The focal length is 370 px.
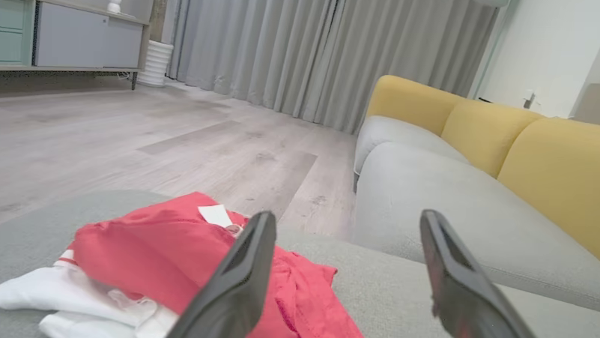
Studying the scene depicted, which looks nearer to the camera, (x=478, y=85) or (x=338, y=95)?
(x=478, y=85)

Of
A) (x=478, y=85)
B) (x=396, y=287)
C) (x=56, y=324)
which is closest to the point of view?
(x=56, y=324)

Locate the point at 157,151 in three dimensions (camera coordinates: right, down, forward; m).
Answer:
(-0.634, -0.077, 1.743)

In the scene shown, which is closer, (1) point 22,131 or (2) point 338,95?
(1) point 22,131

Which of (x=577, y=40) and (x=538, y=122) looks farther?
(x=577, y=40)

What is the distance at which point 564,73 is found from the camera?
1.83 metres

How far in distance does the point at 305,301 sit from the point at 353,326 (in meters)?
0.04

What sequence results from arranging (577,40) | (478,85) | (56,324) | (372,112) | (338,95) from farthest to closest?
(338,95), (478,85), (372,112), (577,40), (56,324)

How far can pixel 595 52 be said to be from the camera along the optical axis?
5.245ft

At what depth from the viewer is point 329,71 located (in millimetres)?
3647

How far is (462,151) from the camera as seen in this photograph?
2.10 meters

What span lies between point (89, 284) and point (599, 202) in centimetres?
116.3

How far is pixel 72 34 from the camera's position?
213.2cm

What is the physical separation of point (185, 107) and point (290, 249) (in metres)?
2.53

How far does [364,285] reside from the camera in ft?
1.21

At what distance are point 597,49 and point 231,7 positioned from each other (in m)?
3.06

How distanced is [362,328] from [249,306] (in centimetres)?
25.1

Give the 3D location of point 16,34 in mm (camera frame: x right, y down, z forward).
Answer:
(-1293, -617, 1831)

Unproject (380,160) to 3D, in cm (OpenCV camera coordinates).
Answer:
(29.3, -3.2, 131.6)

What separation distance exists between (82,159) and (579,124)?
184.4 centimetres

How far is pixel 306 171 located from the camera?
205.8cm

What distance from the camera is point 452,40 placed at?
3411mm

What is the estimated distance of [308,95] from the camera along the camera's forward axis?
12.221 feet
